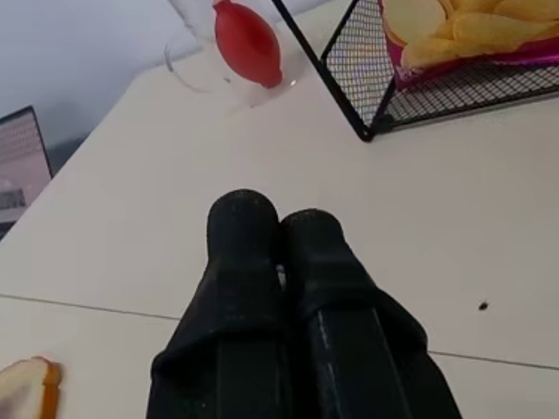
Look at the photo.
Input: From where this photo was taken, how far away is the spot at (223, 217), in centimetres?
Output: 9.5
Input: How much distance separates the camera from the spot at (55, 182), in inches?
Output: 27.6
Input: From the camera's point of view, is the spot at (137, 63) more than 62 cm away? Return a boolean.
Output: true
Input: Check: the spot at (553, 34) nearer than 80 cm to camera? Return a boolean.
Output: true
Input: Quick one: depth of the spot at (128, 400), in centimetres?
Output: 33.7
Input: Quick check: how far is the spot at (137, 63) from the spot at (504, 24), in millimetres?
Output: 603
